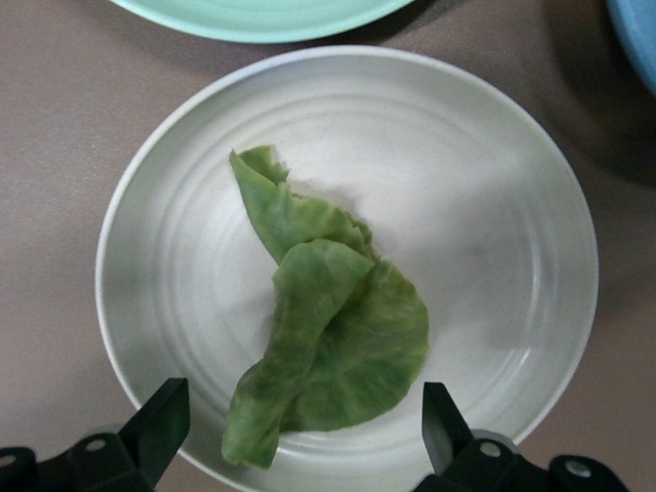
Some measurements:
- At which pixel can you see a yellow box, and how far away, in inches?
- I can't spot any yellow box.
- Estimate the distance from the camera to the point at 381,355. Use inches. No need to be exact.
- 7 in.
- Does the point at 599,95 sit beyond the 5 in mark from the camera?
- yes
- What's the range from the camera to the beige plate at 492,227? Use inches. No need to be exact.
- Estimated at 6 in.
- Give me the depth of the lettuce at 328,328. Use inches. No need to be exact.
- About 6 in.
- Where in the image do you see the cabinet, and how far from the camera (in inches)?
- This photo doesn't show any cabinet.
